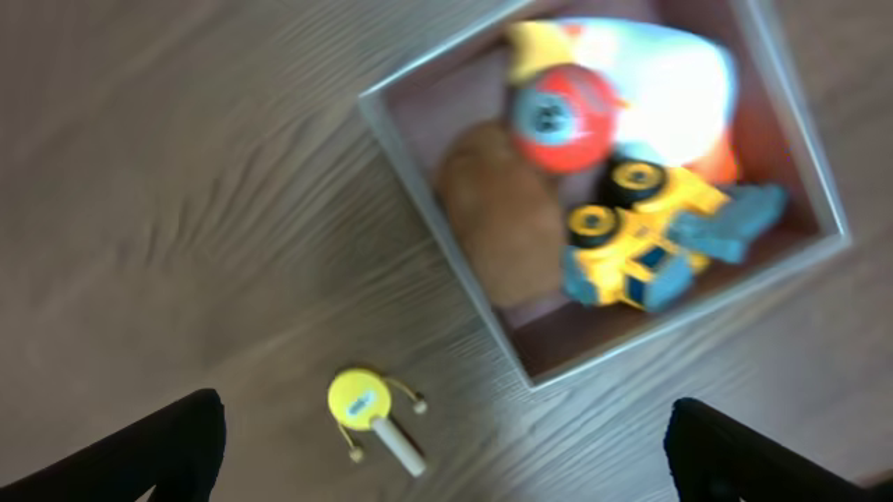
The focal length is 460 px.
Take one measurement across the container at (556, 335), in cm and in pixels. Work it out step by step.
True size ~ 19.6 cm
Opposite edges: (438, 242), (792, 75)
Apparent size = sqrt((792 - 438)**2 + (242 - 75)**2) = 391 px
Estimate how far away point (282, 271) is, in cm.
34.6
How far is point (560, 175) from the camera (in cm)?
24.9
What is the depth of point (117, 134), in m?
0.327
